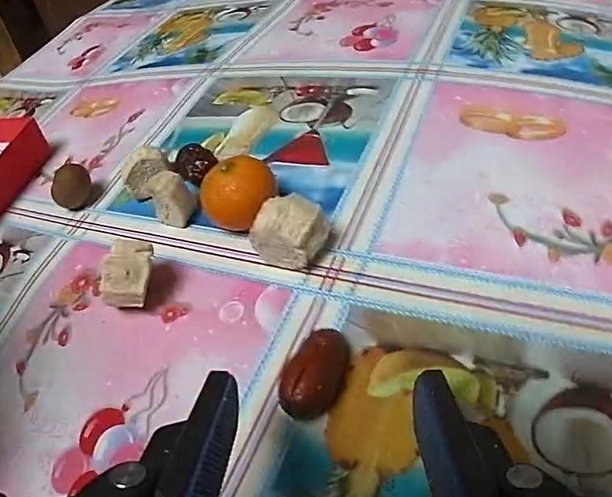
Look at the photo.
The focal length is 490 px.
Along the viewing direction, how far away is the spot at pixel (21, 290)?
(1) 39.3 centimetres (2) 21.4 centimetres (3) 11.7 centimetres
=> 2
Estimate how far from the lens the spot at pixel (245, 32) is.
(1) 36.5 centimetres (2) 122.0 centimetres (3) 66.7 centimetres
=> 1
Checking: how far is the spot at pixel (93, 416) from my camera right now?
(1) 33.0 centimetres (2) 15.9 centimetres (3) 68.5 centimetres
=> 2
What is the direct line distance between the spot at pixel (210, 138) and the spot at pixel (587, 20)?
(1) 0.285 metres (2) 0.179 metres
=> 1
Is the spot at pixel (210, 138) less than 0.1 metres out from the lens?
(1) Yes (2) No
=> 2
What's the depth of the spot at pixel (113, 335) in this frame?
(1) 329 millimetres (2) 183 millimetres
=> 2
